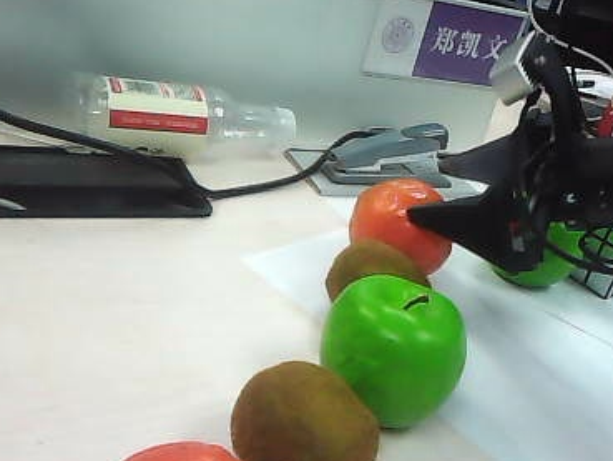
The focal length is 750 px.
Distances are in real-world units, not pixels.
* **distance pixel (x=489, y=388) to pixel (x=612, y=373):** 0.108 m
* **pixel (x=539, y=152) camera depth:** 0.489 m
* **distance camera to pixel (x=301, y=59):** 0.712 m
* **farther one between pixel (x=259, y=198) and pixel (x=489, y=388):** pixel (x=259, y=198)
